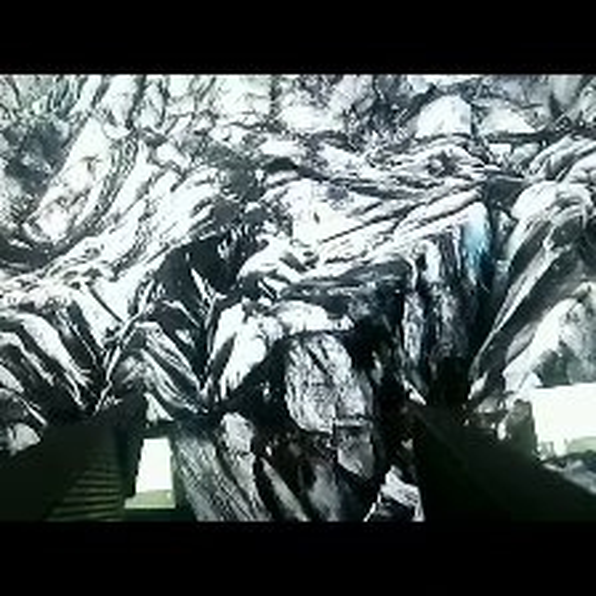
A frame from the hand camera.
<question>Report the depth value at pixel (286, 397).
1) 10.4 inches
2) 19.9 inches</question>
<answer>2</answer>
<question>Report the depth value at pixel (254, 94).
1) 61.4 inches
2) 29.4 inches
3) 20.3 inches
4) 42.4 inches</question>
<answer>3</answer>
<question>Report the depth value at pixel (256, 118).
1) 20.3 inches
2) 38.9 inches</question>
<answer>1</answer>
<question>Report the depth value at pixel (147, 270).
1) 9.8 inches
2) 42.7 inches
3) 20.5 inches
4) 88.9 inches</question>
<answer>3</answer>
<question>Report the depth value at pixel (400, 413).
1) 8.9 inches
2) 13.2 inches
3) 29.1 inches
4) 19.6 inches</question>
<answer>4</answer>
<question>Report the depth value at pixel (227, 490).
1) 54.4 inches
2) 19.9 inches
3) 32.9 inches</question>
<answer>2</answer>
